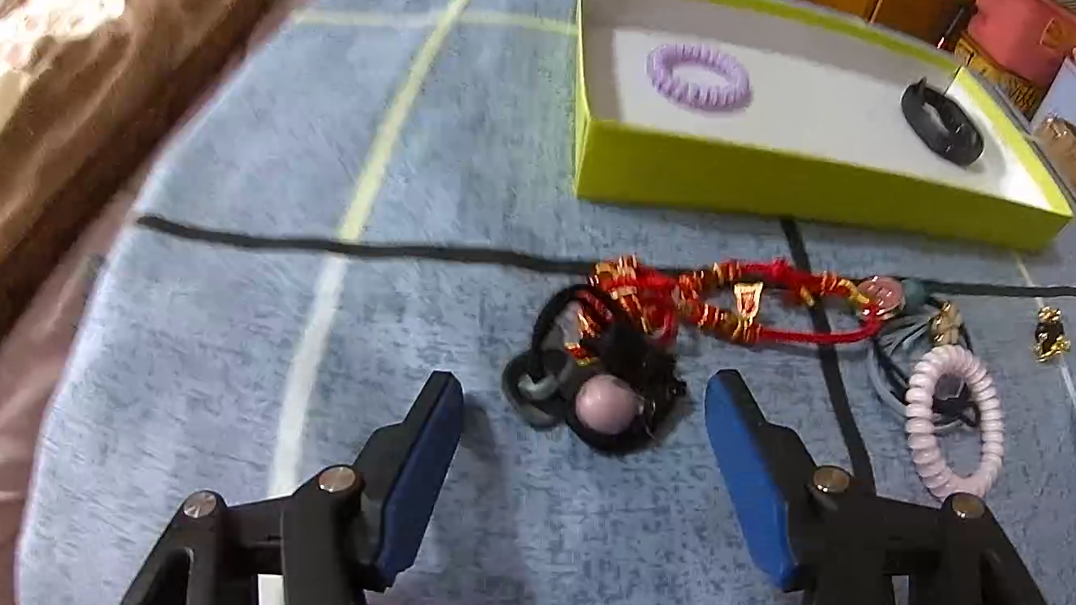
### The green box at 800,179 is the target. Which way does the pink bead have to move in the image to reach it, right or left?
right

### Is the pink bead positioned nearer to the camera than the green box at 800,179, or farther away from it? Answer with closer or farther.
closer

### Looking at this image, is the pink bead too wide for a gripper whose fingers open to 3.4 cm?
no

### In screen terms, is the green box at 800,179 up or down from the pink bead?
up

